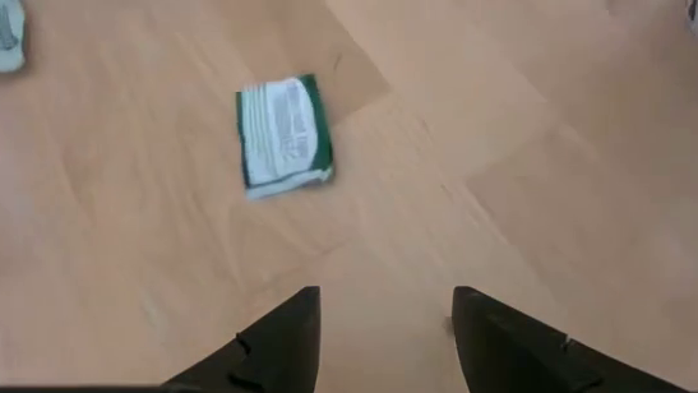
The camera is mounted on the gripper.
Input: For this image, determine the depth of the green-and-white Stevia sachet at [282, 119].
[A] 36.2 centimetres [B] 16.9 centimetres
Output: [B]
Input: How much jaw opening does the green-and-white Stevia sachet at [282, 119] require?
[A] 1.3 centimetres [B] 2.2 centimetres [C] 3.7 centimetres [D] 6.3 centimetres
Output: [C]
